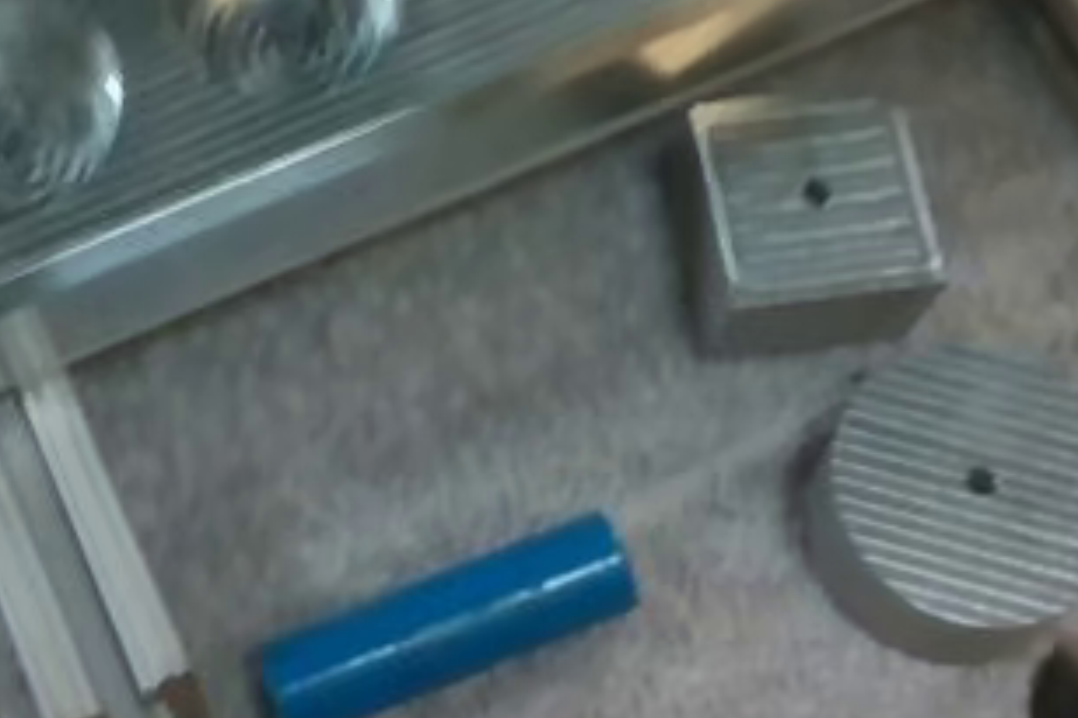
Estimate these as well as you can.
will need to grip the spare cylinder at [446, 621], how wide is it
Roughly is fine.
2 centimeters.

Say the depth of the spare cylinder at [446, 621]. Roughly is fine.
36 centimeters.

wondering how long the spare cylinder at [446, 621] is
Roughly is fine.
7 centimeters.

